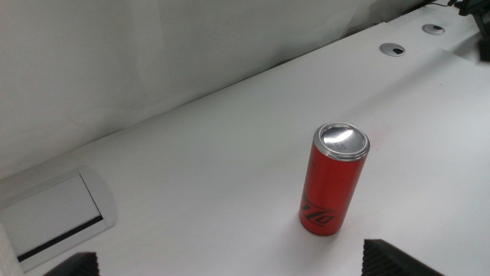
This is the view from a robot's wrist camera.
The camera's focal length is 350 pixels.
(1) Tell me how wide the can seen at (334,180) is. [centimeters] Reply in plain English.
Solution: Edge to edge, the can seen at (334,180) spans 4.9 cm.
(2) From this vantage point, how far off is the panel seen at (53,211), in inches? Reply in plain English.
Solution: The z-distance from the camera to the panel seen at (53,211) is 17.6 in.
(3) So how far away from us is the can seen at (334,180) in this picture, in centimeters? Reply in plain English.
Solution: The estimated depth of the can seen at (334,180) from the camera is 33.2 cm.
